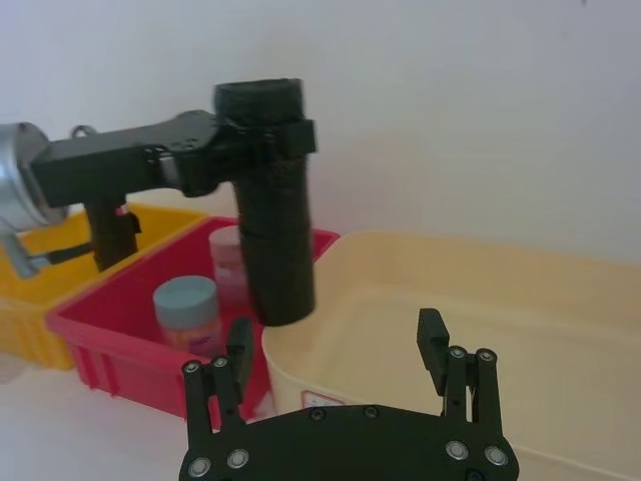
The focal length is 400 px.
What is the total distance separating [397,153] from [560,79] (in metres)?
0.175

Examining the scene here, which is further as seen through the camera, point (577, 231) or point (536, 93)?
point (577, 231)

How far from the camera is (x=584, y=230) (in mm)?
426

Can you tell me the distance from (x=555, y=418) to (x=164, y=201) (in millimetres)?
561

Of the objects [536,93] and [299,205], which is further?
[536,93]

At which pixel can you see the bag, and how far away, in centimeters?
[272, 214], 23.5 centimeters

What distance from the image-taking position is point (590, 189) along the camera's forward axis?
1.333 ft

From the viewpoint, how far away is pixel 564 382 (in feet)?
1.118

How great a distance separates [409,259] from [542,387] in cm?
17.6

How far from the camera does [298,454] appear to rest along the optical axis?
102 millimetres

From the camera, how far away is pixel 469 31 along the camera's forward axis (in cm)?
38.6

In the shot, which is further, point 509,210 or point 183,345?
point 509,210

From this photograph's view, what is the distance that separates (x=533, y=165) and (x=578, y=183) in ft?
0.159

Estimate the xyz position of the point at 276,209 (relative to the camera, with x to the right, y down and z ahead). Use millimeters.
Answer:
(-27, -18, 234)

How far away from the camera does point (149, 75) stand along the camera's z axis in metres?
0.534

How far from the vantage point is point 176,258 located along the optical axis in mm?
437

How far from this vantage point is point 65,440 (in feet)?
0.955

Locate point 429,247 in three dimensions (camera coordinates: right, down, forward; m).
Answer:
(0.117, 0.007, 0.432)
